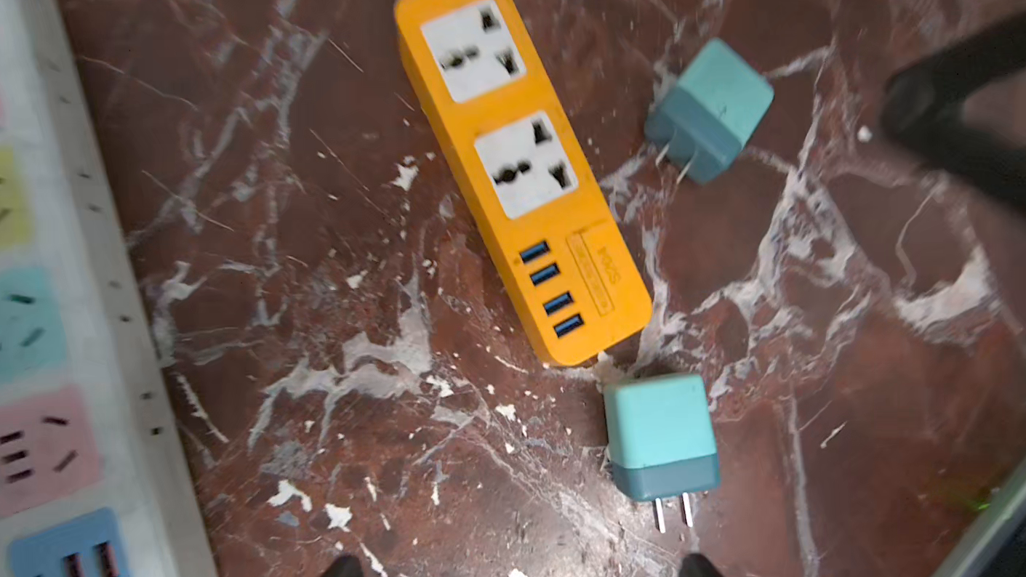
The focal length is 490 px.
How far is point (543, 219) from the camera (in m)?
0.20
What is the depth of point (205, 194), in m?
0.21
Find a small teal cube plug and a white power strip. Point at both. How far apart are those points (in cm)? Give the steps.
Small teal cube plug: pixel (707, 118), depth ~ 22.1 cm
White power strip: pixel (52, 566), depth ~ 16.6 cm
Gap across the image ~ 29.2 cm
Depth gap = 22.1 - 16.6 = 5.5 cm
Total distance = sqrt(gap across the image**2 + depth gap**2) = sqrt(29.2**2 + 5.5**2) = 29.7 cm
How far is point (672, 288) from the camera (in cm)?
24.1
